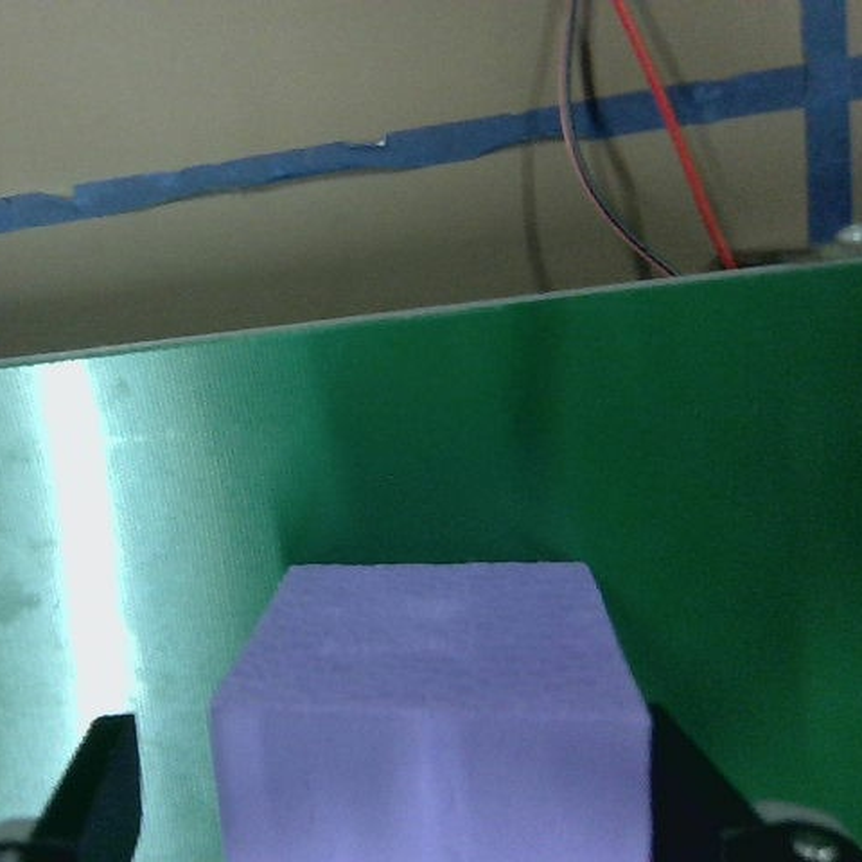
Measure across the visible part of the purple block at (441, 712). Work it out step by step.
True size ≈ 6.2 cm
Opposite edges: (212, 712), (649, 712)
Size in the image = 649 - 212 = 437 px
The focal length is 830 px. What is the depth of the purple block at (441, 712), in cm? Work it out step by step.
Distance = focal length × true size / size in the image = 830 × 6.2 / 437 = 11.8 cm
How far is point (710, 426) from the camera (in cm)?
15.1
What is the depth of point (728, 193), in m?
0.206
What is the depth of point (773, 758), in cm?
16.0
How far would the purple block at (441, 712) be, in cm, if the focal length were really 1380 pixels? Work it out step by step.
Distance = focal length × true size / size in the image = 1380 × 6.2 / 437 = 19.6 cm
